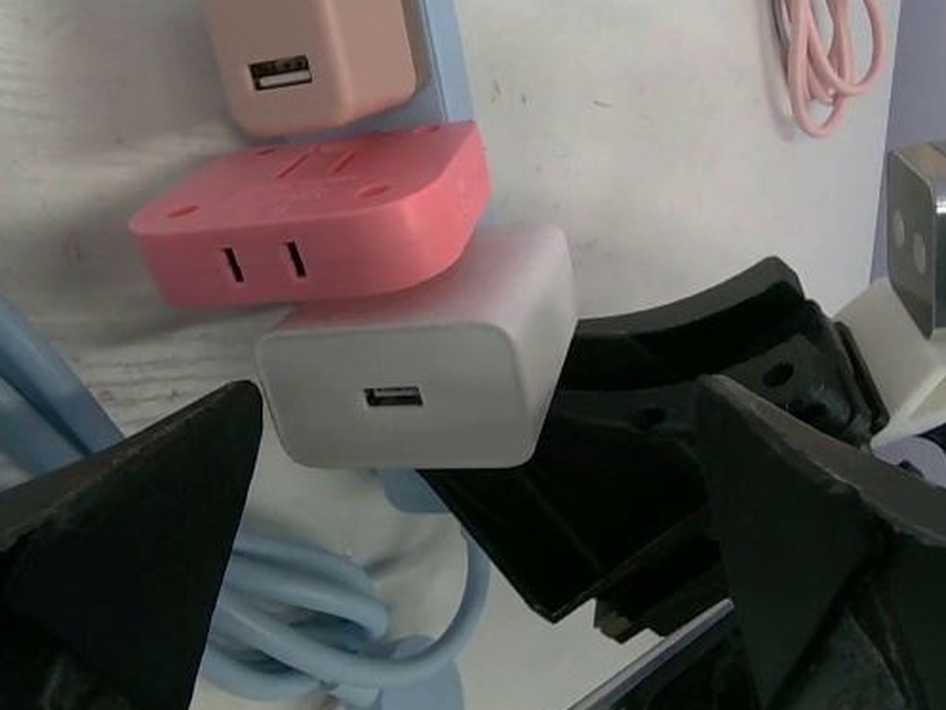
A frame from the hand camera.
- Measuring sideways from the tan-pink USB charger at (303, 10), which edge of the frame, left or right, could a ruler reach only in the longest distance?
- right
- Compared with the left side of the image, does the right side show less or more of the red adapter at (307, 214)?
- less
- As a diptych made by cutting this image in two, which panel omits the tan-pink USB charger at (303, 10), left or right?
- right
